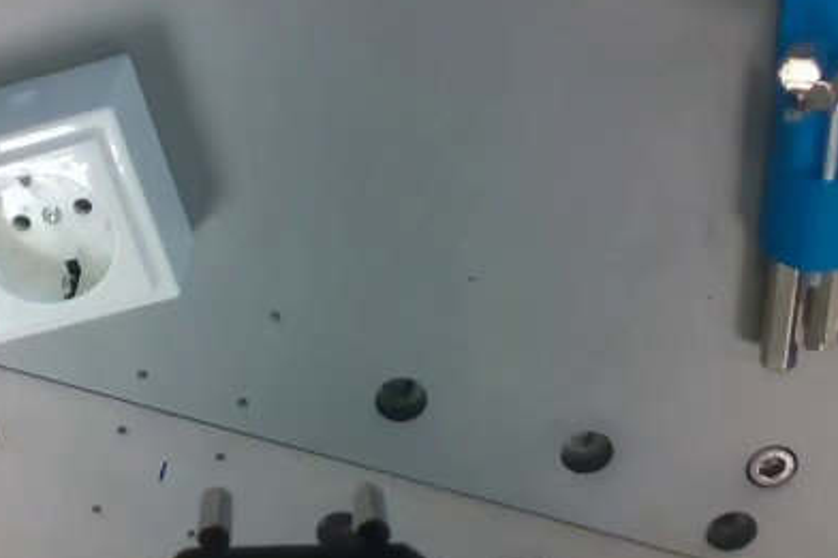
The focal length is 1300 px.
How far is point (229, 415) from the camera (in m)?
0.453
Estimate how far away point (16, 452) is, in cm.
46.1
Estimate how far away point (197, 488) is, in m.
0.467
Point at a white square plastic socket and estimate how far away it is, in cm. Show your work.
Location: (41, 176)
Opposite edges: (17, 83), (82, 320)
Size in pixels = √((82 − 17)² + (320 − 83)²) = 246 px
Physical size ≈ 7.3 cm
Depth = focal length × physical size ÷ size in pixels = 1300 × 7.3 ÷ 246 = 38.6 cm
